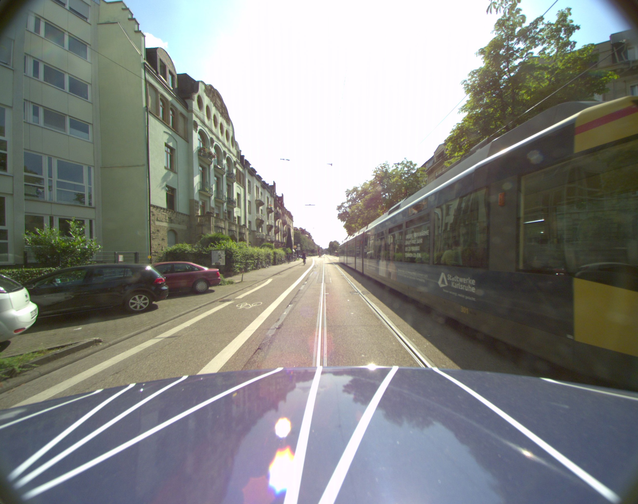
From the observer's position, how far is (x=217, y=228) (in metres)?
22.3

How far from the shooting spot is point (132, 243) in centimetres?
1590

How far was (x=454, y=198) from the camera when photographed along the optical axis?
4077 mm

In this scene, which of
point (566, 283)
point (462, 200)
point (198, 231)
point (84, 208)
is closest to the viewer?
point (566, 283)

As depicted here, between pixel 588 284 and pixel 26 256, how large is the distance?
55.9 ft

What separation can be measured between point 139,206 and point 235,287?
1038 centimetres

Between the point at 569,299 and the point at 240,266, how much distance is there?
1777 centimetres

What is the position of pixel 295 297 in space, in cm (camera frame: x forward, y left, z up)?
(896, 101, -170)

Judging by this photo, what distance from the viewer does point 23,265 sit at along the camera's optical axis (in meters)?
9.59

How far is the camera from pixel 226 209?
27.8m

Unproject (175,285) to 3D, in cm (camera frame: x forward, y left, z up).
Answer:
(891, 576, -123)

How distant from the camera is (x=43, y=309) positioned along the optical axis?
17.4 feet

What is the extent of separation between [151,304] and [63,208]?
14.5 metres

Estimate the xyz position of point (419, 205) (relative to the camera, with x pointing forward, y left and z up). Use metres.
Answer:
(5.73, -2.53, 1.26)

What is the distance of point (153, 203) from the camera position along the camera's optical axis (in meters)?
16.7

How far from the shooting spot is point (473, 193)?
3.52m

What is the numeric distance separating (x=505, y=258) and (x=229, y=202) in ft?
102

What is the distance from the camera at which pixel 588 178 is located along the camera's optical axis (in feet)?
12.1

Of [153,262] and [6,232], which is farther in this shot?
[153,262]

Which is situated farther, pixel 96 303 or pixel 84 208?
pixel 84 208

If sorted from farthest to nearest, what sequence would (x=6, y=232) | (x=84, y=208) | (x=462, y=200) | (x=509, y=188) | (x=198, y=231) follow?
(x=198, y=231), (x=84, y=208), (x=6, y=232), (x=462, y=200), (x=509, y=188)

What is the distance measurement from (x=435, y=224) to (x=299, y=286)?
8058mm

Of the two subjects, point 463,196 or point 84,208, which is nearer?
point 463,196
